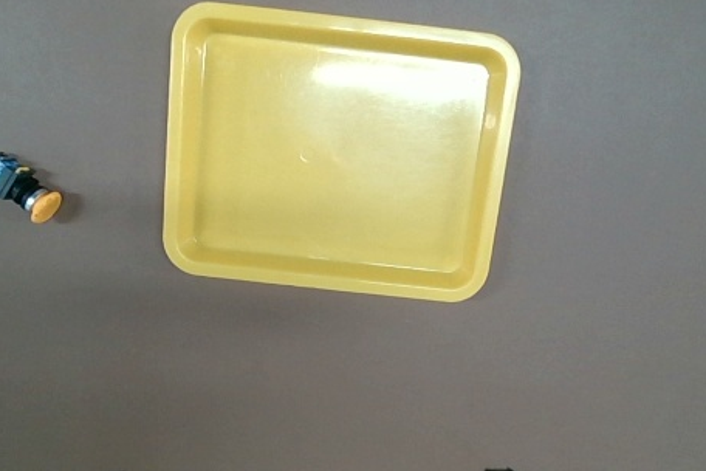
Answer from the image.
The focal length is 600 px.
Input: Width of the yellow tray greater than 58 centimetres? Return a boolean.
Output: false
